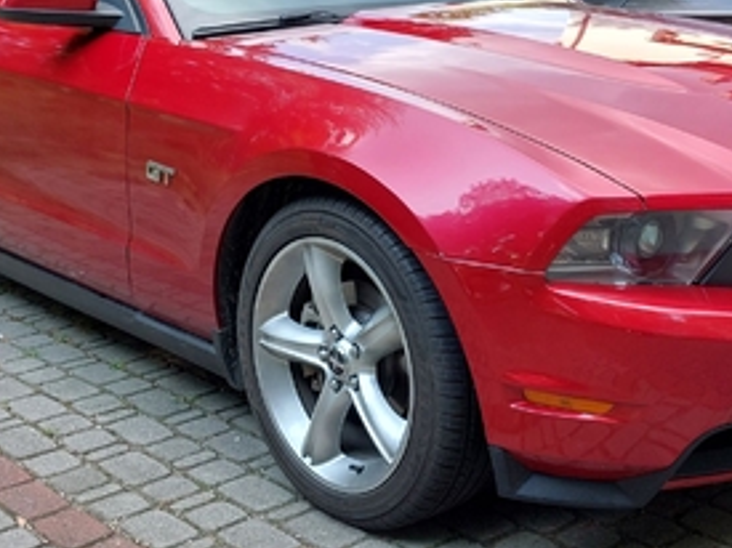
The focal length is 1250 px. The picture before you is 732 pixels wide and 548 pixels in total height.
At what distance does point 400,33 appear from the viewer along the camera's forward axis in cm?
339

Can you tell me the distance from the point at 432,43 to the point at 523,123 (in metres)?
0.65

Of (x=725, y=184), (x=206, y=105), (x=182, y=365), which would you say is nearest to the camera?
(x=725, y=184)

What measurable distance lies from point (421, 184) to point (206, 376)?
168 cm

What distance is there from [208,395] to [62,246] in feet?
2.13

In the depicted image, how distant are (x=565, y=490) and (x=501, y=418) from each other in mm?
209

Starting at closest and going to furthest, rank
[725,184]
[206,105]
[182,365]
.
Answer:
[725,184] → [206,105] → [182,365]

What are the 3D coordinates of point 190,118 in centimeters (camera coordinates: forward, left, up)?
(328, 46, 41)

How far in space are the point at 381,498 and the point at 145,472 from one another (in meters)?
0.81

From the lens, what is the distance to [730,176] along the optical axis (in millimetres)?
2492

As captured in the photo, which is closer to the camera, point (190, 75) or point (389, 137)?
point (389, 137)

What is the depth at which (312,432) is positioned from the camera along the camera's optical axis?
10.2ft

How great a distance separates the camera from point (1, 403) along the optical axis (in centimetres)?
394

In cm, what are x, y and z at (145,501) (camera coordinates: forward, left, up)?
(327, 56, -58)

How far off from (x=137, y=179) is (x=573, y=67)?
126 centimetres

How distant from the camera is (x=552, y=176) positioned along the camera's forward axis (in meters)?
2.51

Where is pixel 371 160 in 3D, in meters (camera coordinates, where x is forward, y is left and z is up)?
(2.77, -0.01, 0.25)

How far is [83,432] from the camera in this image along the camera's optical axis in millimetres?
3717

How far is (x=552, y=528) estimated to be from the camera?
3.09 m

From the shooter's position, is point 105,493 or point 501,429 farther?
point 105,493

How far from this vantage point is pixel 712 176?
8.17ft

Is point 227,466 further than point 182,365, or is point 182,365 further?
point 182,365

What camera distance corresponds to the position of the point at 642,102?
2.79 meters
